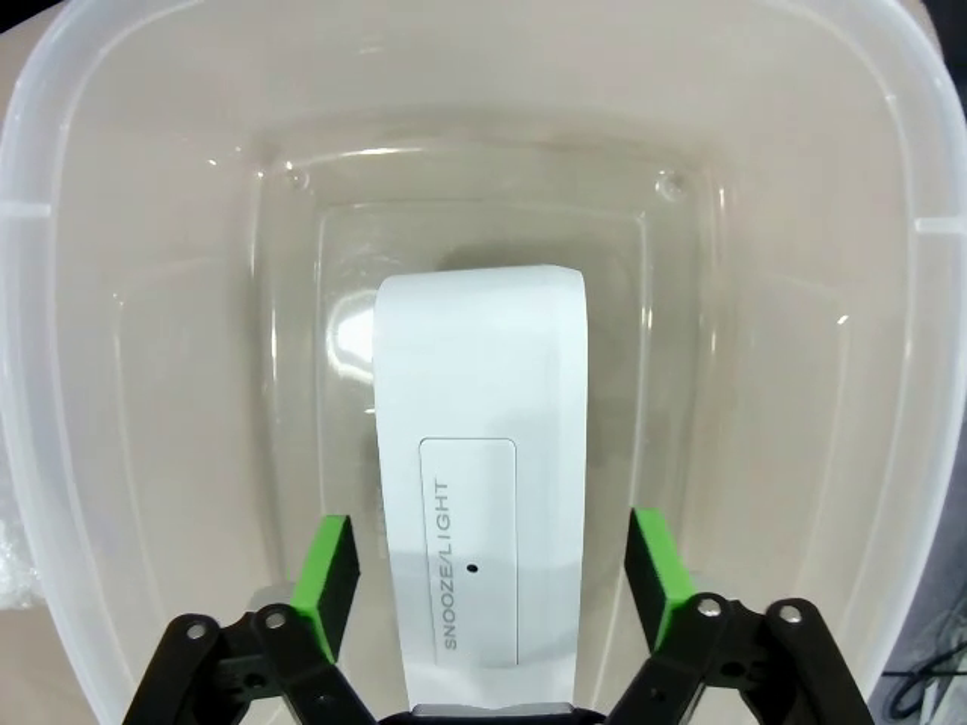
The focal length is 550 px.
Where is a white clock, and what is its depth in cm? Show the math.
Pixel: (484, 393)
Edges: (381, 487), (583, 487)
Size in pixels = 583 − 381 = 202 px
Physical size ≈ 4.6 cm
Depth = focal length × physical size ÷ size in pixels = 550 × 4.6 ÷ 202 = 12.5 cm
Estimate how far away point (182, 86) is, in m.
0.115
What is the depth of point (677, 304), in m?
0.182
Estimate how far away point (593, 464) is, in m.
0.195
